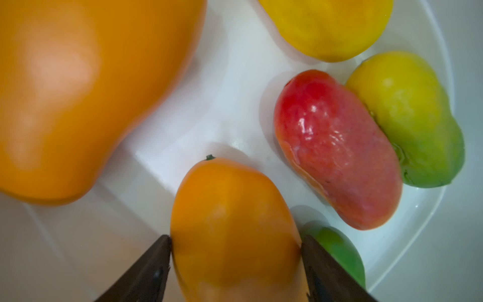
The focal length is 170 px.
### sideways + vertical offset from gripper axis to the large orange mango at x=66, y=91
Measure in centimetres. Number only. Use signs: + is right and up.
-6.8, +7.7

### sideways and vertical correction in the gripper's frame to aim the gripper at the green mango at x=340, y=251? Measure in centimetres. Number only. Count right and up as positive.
+7.2, -2.6

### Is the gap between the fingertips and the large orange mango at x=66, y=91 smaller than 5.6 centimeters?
No

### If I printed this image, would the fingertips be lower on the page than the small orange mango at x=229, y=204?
Yes

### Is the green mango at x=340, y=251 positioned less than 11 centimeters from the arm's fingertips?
Yes

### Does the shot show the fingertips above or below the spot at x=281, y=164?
Below

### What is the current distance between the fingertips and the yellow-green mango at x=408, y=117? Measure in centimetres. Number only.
12.7

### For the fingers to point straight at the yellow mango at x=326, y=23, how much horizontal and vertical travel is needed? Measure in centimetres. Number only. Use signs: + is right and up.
+4.9, +10.3

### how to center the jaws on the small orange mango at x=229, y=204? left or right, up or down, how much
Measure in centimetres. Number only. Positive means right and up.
-0.4, +2.7

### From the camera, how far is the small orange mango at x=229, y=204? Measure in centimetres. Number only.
8.4

